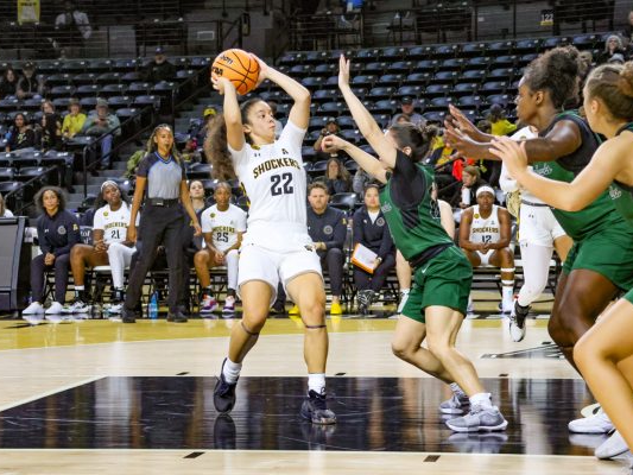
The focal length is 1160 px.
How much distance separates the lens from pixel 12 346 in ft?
32.3

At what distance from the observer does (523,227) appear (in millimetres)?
8949

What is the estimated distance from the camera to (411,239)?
19.3ft

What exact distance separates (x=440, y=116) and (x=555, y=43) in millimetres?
3507

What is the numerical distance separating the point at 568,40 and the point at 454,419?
49.4 feet

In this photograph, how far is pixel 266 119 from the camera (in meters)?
6.22

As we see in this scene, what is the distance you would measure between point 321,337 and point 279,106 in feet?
46.1

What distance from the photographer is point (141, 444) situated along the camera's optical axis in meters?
5.27

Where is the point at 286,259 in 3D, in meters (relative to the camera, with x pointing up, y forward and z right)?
(-0.11, 6.02, -0.15)

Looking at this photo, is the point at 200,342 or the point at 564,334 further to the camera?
the point at 200,342

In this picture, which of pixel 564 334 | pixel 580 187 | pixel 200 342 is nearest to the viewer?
pixel 580 187

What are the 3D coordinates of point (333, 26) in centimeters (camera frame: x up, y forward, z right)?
(425, 2349, 34)

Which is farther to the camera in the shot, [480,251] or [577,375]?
[480,251]

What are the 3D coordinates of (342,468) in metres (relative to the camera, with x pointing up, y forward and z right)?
(-0.93, 4.70, 0.11)

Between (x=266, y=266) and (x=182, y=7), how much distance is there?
20226 mm

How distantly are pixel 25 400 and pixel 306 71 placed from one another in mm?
15404

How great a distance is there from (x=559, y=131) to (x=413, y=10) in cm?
1875

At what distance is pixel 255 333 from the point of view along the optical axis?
6051 mm

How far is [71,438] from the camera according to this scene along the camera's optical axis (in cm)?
544

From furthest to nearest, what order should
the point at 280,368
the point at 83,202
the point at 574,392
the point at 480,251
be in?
the point at 83,202
the point at 480,251
the point at 280,368
the point at 574,392

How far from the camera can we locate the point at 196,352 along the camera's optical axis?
9.15 metres

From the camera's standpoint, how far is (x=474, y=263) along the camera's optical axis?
12.4 m

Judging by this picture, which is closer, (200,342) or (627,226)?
(627,226)
